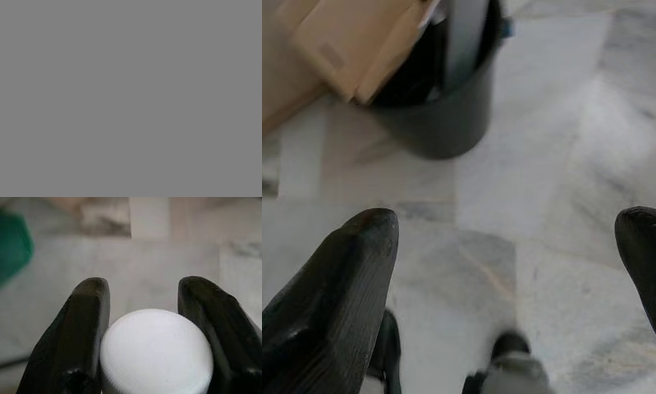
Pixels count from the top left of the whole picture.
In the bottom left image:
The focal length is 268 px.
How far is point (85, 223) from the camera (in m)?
0.807
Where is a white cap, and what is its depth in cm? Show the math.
Location: (155, 357)
Edge pixels: (101, 367), (213, 367)
Span in the image = 213 - 101 = 112 px
Real span ≈ 2.6 cm
Distance from the camera = focal length × real span / span in the image = 268 × 2.6 / 112 = 6.2 cm
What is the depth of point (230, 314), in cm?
6.7
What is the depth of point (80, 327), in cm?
6.5
